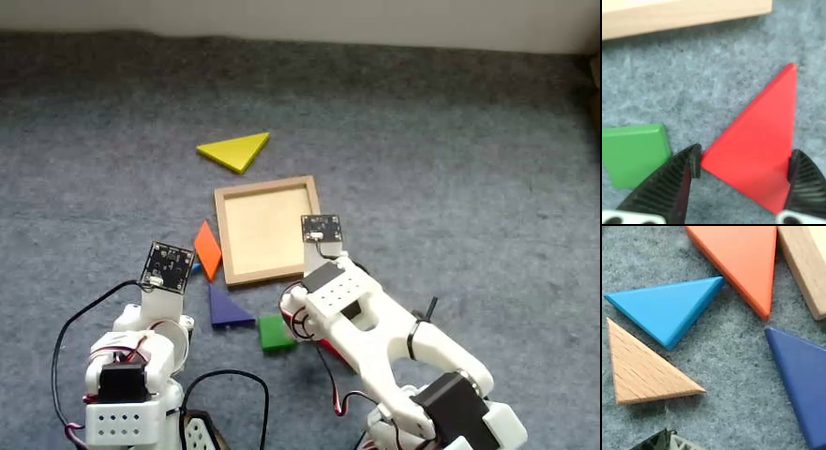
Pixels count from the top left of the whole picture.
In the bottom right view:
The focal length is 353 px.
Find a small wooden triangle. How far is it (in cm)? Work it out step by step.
Pixel: (641, 369)
Opposite edges: (620, 404), (657, 354)
Size in the image = √((657 - 620)² + (404 - 354)²) = 62 px
True size ≈ 2.4 cm
Depth = focal length × true size / size in the image = 353 × 2.4 / 62 = 13.7 cm
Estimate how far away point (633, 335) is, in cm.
14.4
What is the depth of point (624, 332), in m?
0.136
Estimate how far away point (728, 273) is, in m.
0.132
